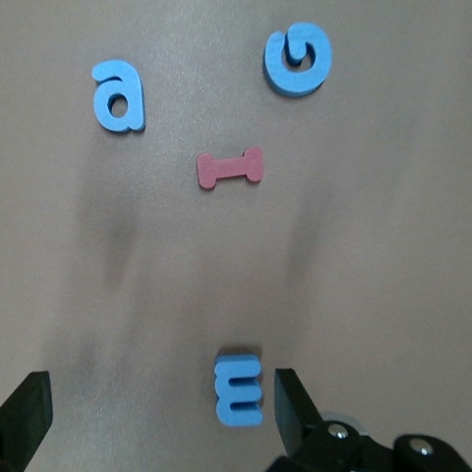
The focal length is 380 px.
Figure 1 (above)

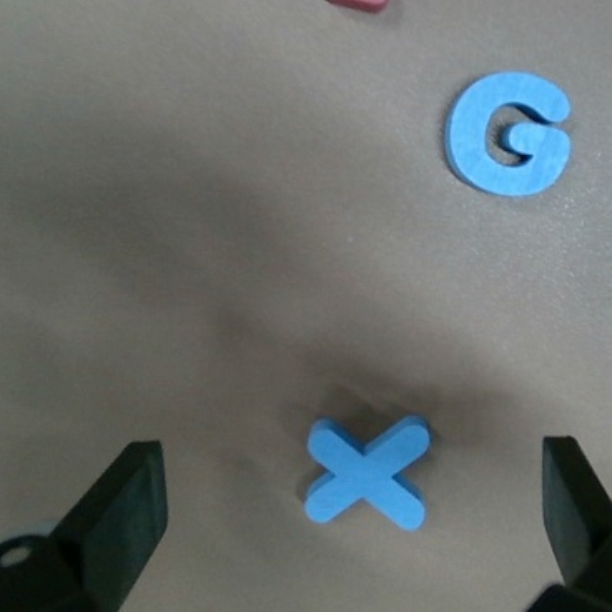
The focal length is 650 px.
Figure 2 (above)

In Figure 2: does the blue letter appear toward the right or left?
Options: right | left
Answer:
right
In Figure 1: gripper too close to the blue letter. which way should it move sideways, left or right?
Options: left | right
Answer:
right
